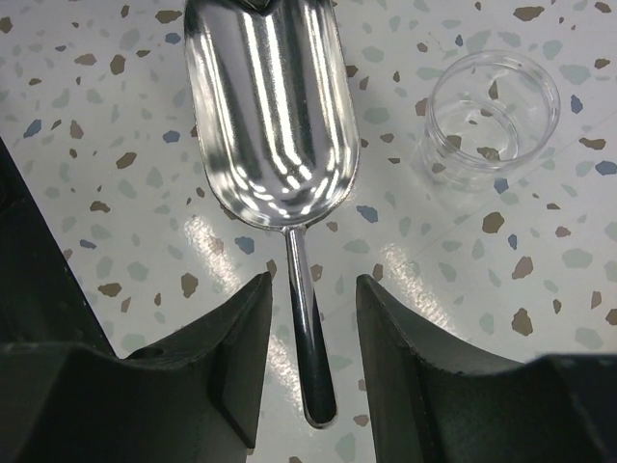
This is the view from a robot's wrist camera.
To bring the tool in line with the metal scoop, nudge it left.
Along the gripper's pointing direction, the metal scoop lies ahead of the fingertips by 5 cm.
